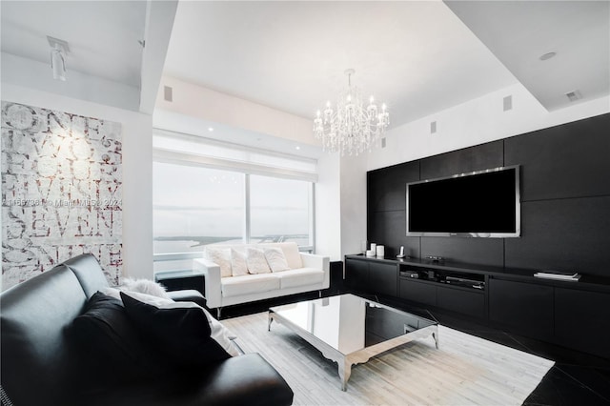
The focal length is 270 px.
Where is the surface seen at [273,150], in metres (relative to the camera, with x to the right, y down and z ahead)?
(-0.59, -0.98, 5.02)

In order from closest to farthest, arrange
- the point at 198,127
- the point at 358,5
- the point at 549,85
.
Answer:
1. the point at 358,5
2. the point at 549,85
3. the point at 198,127

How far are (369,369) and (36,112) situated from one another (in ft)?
12.6

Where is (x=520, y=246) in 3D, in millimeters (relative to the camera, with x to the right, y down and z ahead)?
(2534, 509, 3174)

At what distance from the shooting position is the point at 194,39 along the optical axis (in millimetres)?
2547

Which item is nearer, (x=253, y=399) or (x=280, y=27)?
(x=253, y=399)

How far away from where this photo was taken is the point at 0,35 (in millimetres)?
2340

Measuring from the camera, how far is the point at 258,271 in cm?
410

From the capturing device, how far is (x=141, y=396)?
39.8 inches

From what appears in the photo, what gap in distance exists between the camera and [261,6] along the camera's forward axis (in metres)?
2.13

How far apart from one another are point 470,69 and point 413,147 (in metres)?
1.61

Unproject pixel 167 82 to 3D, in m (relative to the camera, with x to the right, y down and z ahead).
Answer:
(-1.67, -1.46, 3.28)

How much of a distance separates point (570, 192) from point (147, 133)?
4.71m

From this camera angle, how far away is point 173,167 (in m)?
4.15

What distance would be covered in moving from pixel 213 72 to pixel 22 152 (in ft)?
6.53

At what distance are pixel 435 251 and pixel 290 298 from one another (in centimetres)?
232

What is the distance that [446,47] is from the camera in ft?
8.61

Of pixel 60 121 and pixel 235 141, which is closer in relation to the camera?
pixel 60 121

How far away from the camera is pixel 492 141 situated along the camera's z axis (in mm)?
3490

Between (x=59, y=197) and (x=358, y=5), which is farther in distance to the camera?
(x=59, y=197)

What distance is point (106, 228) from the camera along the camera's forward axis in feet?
9.40

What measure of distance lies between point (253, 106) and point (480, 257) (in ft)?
12.3

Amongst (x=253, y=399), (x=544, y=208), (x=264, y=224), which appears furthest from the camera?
(x=264, y=224)
